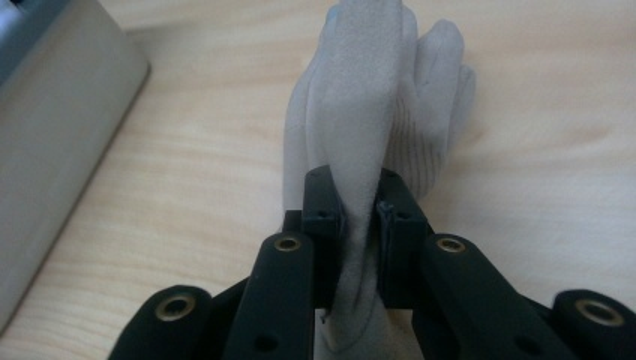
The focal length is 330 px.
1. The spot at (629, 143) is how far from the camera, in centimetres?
Maybe 14.2 centimeters.
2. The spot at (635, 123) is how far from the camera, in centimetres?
Maybe 14.4 centimeters.
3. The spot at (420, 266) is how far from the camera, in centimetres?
Maybe 7.1 centimeters.
